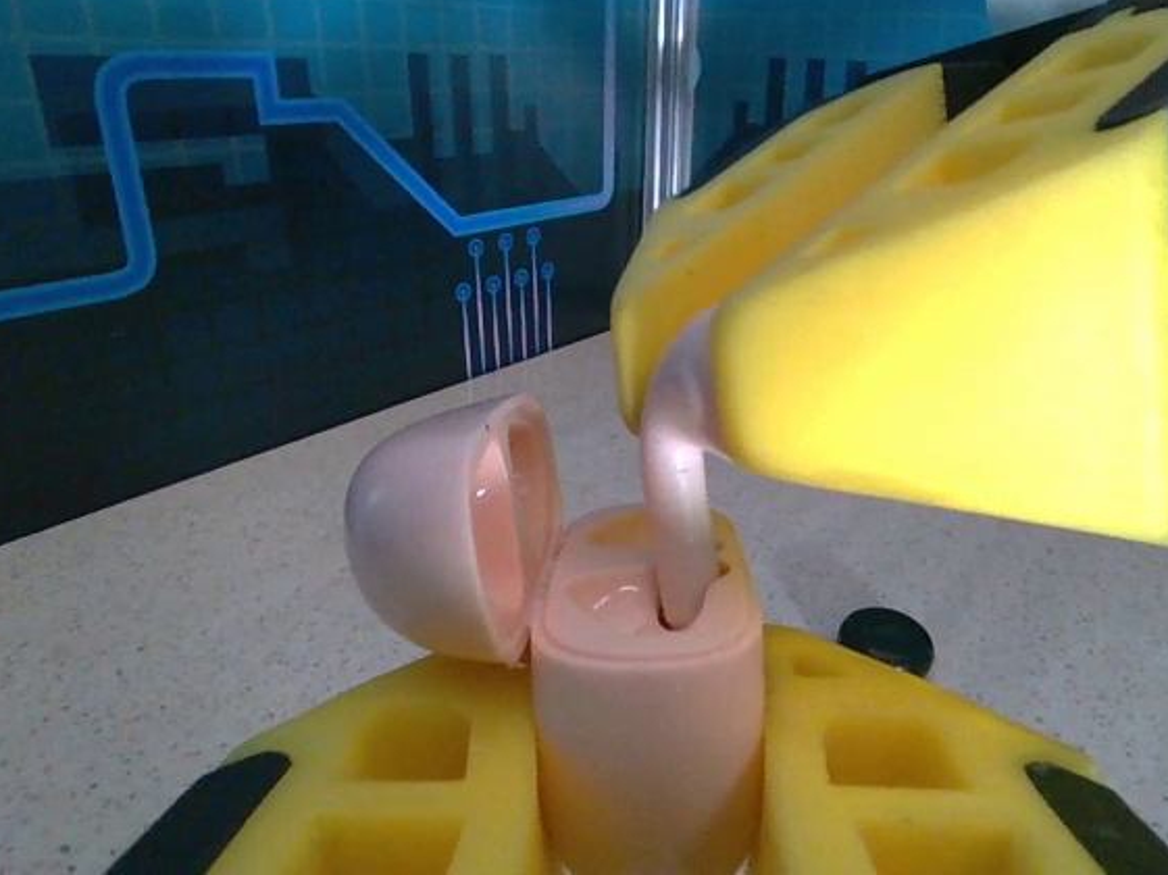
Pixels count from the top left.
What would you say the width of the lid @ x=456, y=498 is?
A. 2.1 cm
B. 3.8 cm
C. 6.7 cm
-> A.
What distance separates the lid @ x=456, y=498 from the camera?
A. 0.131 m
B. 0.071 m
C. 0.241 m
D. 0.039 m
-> B.
